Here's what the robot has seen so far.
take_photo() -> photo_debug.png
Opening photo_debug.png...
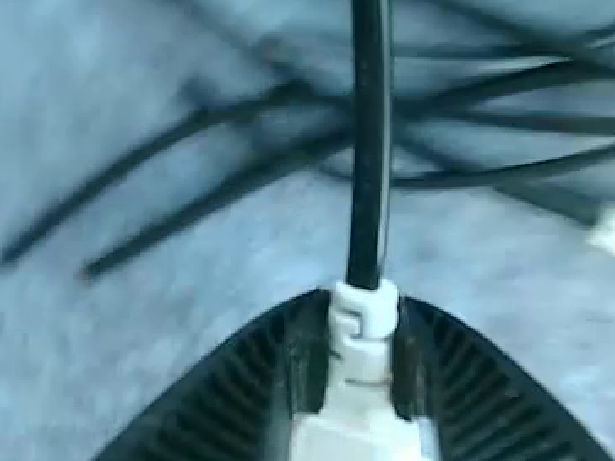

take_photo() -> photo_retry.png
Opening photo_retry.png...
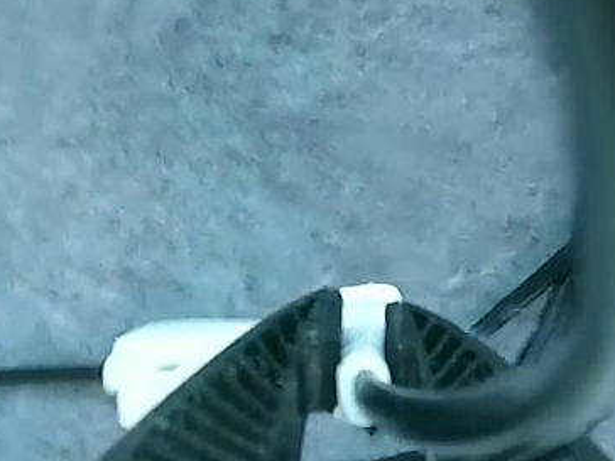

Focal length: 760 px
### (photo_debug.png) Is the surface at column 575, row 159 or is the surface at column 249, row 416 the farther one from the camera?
The surface at column 575, row 159 is deeper.

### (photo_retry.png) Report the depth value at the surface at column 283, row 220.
Maybe 0.217 m.

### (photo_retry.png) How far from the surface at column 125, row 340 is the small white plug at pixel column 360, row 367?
Looks like 0.123 m.

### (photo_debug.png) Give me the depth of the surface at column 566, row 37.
About 0.138 m.

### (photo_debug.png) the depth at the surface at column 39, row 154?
The surface at column 39, row 154 sits about 0.144 m away.

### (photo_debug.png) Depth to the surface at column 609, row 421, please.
Depth: 0.165 m.

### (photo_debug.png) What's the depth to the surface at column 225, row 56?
Estimated at 0.139 m.

